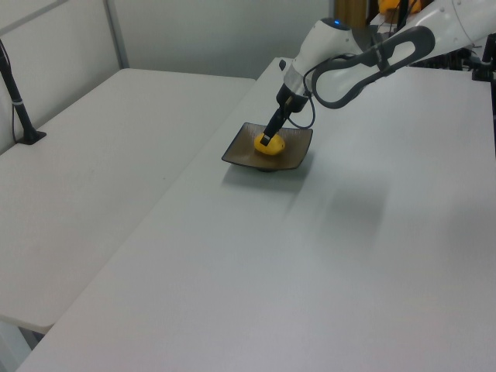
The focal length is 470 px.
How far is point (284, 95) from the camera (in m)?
1.156
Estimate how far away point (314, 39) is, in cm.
105.3
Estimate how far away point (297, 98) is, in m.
1.145
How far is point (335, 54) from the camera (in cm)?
106.3
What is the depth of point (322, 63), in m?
1.072
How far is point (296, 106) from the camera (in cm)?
116.3
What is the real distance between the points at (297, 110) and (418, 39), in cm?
35.4
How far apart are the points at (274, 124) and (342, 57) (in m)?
0.236
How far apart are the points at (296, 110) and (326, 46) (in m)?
0.185
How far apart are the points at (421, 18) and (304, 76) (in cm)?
28.8
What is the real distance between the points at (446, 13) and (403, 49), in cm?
9.9
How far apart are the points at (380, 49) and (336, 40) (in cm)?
13.5
